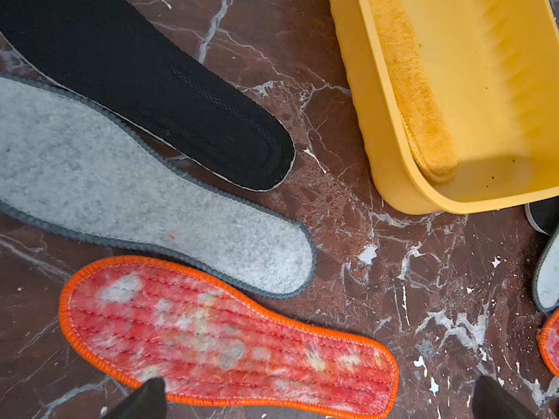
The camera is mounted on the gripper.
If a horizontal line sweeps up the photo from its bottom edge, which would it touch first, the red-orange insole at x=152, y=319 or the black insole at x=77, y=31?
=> the red-orange insole
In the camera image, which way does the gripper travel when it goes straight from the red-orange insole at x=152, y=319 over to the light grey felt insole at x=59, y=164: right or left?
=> left
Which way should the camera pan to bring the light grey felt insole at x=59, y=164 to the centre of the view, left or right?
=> left
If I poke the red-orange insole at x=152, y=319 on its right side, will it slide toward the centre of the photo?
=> no
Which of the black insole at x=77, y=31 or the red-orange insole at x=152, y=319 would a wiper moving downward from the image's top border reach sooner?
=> the black insole
